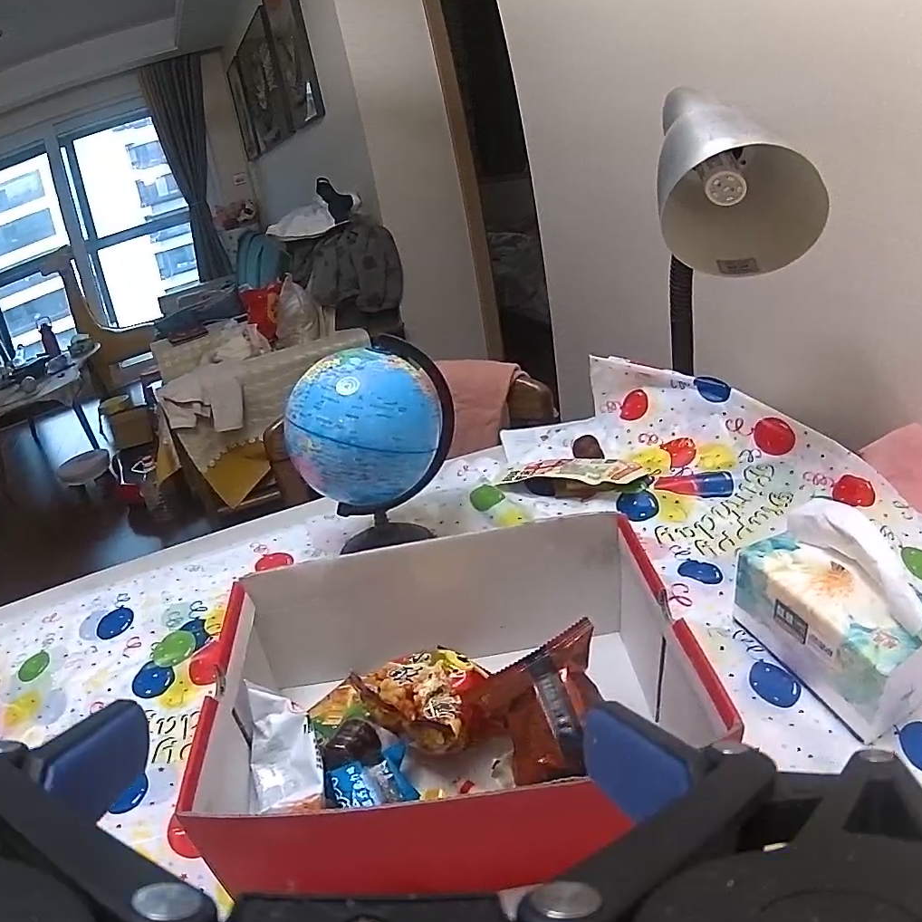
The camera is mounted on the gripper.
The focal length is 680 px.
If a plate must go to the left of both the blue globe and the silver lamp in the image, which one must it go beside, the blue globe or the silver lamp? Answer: the blue globe
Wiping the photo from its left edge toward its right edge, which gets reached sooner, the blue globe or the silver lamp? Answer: the blue globe
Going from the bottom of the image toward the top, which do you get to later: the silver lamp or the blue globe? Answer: the silver lamp
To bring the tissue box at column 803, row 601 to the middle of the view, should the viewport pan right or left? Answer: right
